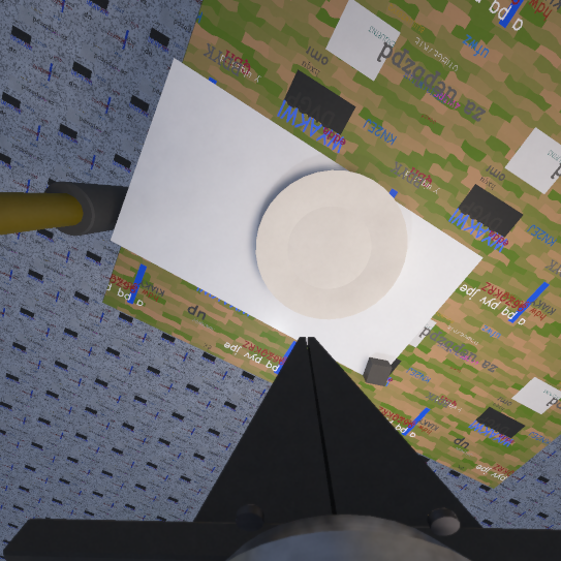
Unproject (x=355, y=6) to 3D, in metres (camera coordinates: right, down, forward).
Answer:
(0.103, -0.376, 0.342)

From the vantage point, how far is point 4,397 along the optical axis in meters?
1.69

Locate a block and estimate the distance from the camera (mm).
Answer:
(377, 371), 492 mm

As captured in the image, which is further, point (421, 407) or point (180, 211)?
point (421, 407)

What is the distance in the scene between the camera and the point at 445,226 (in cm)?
42.4

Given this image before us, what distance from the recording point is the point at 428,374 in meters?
0.52

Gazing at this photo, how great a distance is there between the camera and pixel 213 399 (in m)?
1.61

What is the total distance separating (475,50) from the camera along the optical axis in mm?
350

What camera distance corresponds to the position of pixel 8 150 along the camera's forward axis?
1206 millimetres

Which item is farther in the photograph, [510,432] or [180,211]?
[510,432]

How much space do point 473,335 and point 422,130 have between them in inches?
15.20

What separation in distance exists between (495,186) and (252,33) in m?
0.44

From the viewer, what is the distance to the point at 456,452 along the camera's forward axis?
57.6 cm

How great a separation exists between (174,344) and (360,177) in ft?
4.75

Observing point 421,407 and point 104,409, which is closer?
point 421,407

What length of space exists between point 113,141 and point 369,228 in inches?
51.80

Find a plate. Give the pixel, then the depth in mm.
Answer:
[332, 245], 440 mm

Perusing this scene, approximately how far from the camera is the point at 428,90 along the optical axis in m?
0.37

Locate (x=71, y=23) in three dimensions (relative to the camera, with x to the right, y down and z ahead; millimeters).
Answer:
(-862, -1062, 1041)
